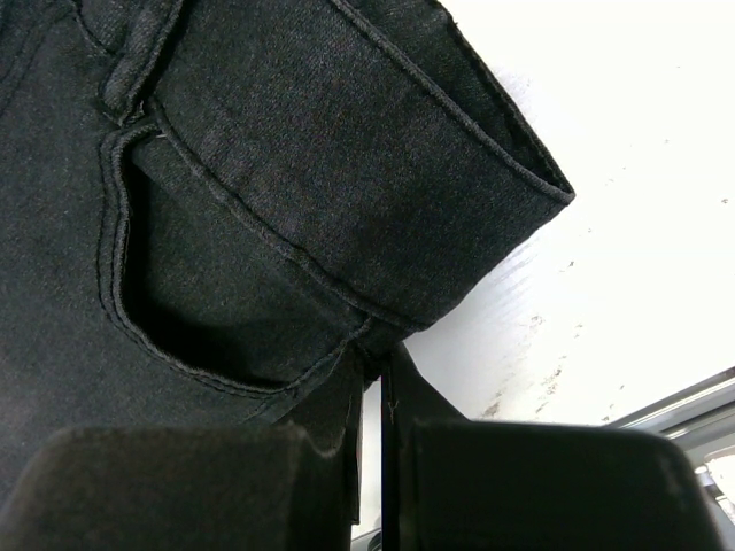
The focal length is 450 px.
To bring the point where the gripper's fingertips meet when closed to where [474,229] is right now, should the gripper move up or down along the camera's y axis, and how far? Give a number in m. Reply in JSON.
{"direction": "up", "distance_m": 0.037}

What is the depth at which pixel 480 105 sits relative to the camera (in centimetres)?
11.6

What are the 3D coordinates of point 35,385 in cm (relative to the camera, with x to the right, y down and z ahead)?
(-14.7, 4.7, 18.8)

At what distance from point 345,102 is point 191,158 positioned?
0.171ft

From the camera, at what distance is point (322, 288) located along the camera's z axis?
0.442ft

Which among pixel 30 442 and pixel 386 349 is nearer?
pixel 386 349

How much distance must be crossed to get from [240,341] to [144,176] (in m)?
0.065

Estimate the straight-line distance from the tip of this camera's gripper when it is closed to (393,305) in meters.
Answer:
0.022

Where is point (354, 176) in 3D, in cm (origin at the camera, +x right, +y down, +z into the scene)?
(-0.6, -2.8, 12.2)

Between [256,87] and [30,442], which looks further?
[30,442]

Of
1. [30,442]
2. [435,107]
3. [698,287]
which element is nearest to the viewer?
[435,107]

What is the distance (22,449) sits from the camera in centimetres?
20.6

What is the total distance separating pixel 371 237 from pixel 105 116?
0.317 ft

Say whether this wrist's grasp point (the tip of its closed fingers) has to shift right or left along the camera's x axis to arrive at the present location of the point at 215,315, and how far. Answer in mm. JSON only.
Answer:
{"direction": "left", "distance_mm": 53}

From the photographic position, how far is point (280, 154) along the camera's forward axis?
12.5cm

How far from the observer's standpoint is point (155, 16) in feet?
0.409

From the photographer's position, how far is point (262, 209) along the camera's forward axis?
0.131 m

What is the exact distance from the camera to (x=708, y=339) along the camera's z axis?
0.159 meters

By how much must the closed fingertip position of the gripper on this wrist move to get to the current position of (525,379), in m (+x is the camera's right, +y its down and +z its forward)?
(0.063, 0.018, 0.029)

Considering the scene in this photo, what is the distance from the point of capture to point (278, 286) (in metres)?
0.138

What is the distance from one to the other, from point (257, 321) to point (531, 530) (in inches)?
5.19

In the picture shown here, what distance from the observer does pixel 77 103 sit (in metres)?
0.143

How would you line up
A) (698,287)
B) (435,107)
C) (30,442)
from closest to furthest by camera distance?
(435,107) → (698,287) → (30,442)

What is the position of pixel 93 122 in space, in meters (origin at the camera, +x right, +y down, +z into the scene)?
(-0.092, -0.051, 0.143)

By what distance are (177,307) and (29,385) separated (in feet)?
0.305

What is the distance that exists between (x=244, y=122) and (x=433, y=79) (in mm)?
54
